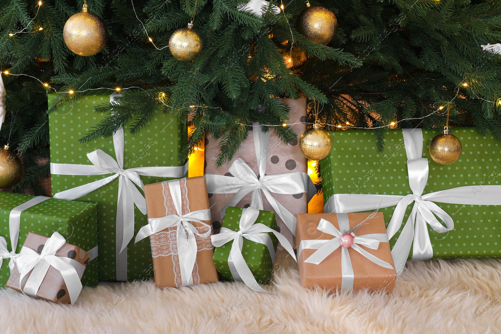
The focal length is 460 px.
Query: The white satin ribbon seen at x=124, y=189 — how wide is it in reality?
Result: 0.266 meters
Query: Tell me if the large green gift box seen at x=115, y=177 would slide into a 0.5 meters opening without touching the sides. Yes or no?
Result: yes
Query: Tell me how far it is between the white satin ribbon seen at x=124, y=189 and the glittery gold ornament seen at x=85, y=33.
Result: 0.293 meters
